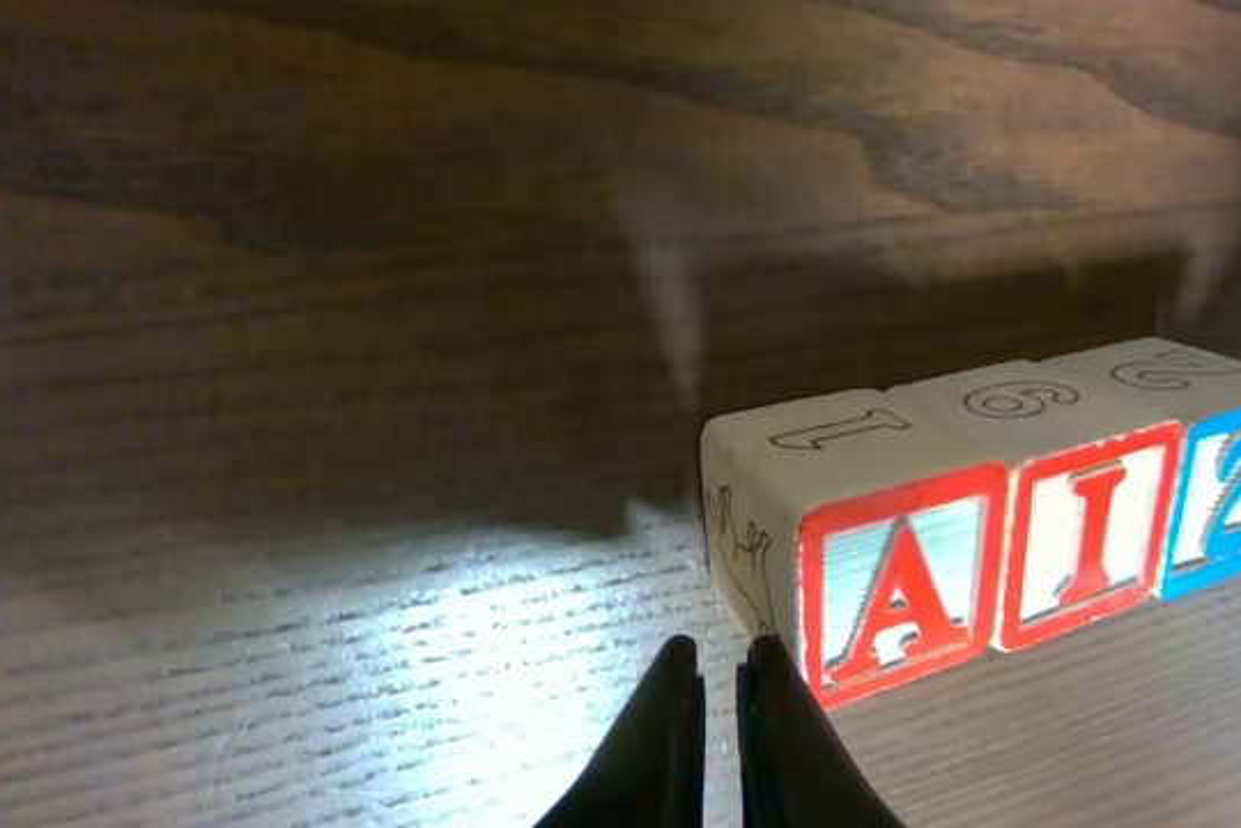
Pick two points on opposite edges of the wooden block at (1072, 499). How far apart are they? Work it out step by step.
True size ≈ 4.0 cm
Edges: (1015, 364), (1120, 610)
Size in the image = √((1120 - 1015)² + (610 - 364)²) = 267 px
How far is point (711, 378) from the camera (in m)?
0.105
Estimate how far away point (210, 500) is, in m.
0.086
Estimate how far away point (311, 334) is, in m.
0.084
